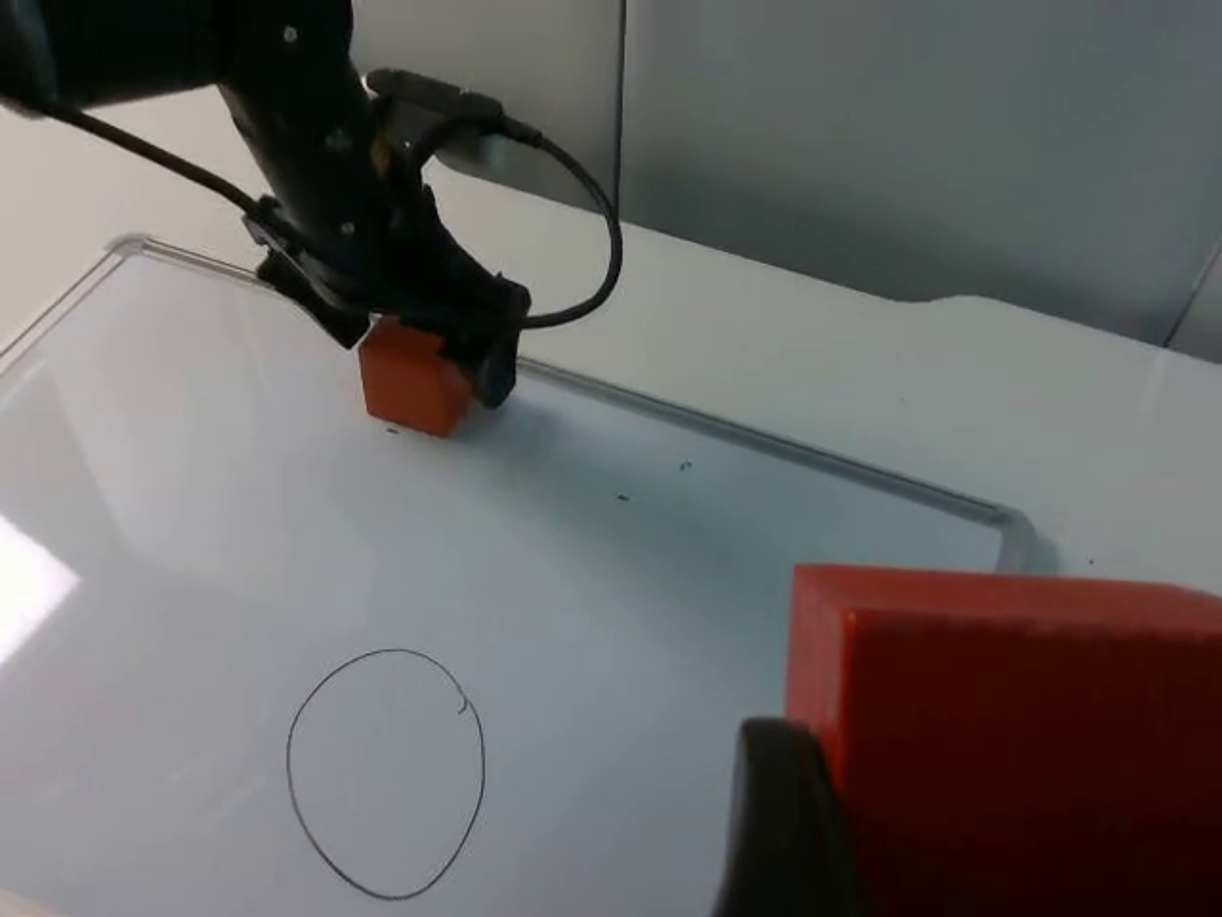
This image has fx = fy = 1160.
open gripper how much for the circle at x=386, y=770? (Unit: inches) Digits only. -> 3.7
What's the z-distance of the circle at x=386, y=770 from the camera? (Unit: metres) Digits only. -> 0.531
